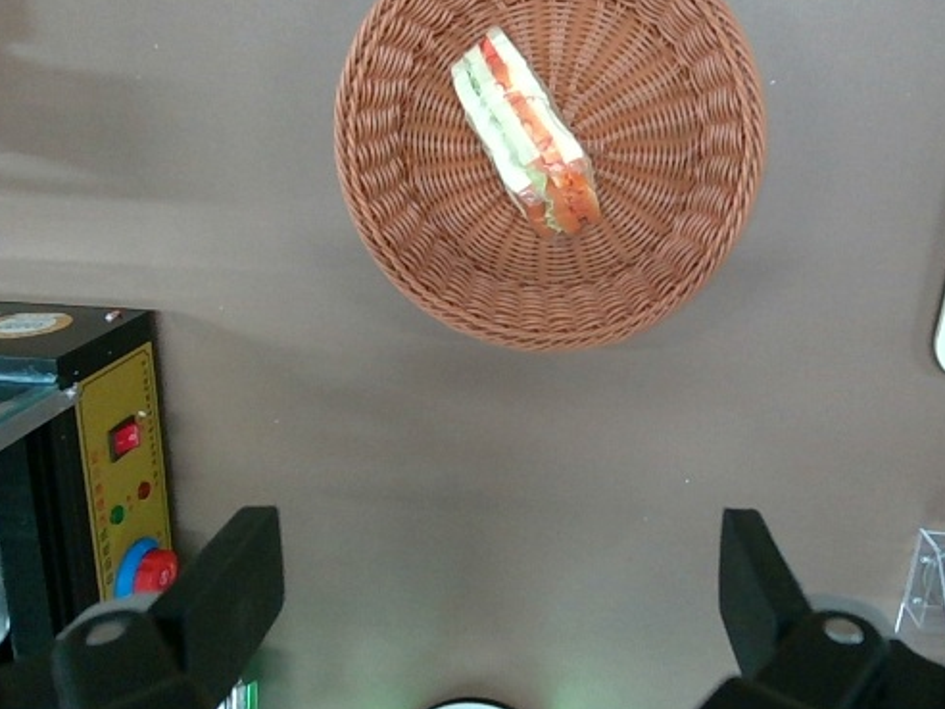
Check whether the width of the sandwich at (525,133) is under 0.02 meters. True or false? false
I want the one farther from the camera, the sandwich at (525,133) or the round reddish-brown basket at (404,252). the round reddish-brown basket
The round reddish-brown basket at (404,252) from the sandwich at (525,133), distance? 14.4 centimeters
